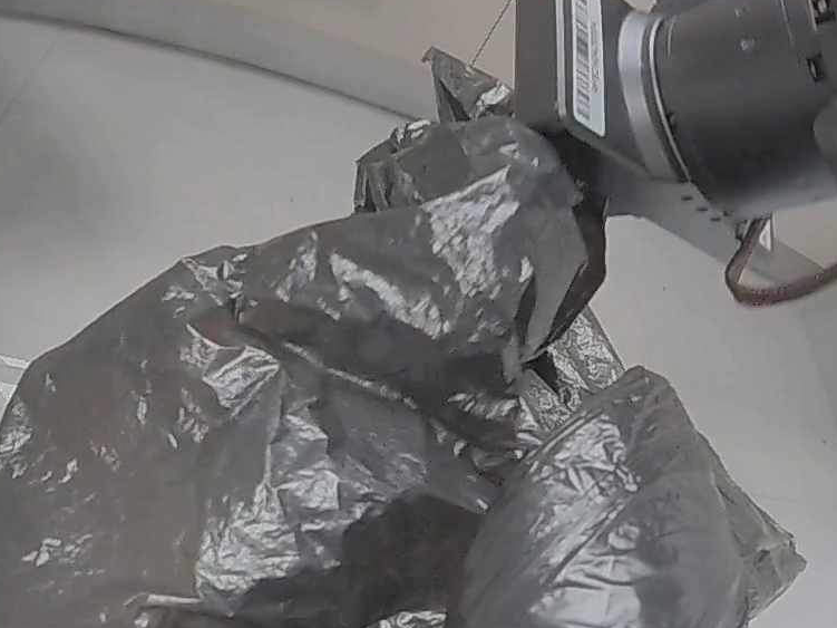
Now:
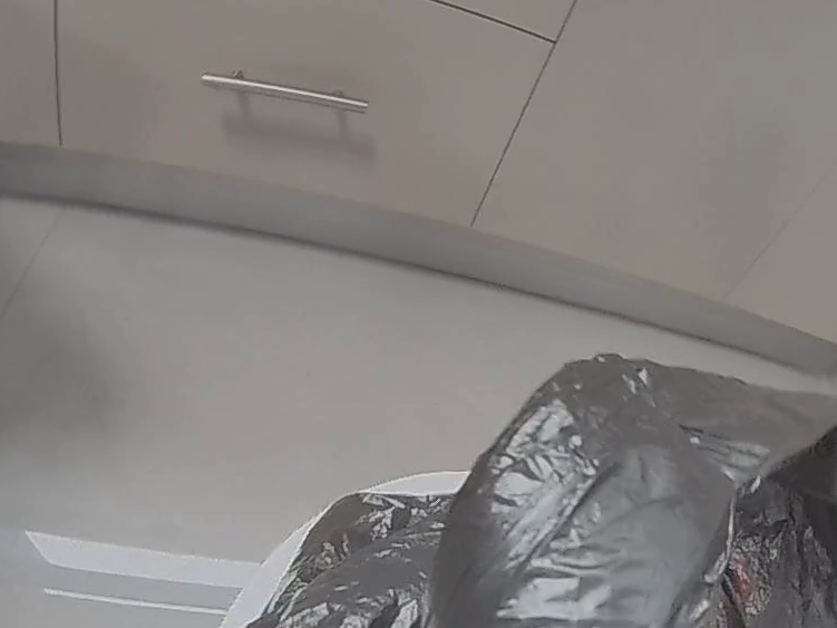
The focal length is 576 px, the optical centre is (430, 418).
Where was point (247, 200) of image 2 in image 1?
[247, 34]
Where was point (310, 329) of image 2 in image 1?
[296, 161]
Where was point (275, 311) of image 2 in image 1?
[264, 141]
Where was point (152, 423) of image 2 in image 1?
[137, 229]
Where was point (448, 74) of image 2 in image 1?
out of view
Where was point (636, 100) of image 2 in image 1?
out of view
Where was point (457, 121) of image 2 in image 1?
out of view
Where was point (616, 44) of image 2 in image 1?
out of view
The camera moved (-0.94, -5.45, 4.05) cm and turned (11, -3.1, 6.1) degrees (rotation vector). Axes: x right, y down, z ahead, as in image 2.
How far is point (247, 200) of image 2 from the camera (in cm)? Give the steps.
Match in image 1: (247, 34)
Lens distortion: too large to triangulate
Depth by eye: about 64.3 cm
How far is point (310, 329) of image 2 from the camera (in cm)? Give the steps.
Match in image 1: (296, 161)
Lens distortion: too large to triangulate
Depth by eye: about 61.8 cm
